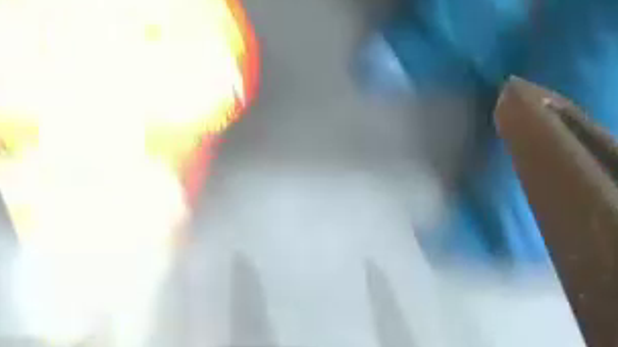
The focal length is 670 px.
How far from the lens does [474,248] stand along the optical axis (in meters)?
0.32

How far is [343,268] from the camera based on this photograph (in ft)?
0.98

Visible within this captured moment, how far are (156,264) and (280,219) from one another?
6.2 cm

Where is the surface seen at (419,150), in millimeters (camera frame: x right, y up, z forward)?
(55, 13, 359)

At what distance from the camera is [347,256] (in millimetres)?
305

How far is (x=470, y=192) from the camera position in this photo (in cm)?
33.5

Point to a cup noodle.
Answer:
(88,52)

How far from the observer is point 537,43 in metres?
0.32

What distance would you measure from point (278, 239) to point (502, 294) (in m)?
0.10

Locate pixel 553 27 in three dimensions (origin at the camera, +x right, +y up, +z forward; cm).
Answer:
(10.8, 6.6, 31.4)

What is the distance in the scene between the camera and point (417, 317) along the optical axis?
0.961 ft

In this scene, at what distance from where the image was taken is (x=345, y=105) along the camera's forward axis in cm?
37.1

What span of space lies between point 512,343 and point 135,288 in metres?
0.16

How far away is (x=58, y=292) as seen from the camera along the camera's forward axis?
0.26 m

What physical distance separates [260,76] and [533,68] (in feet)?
0.45
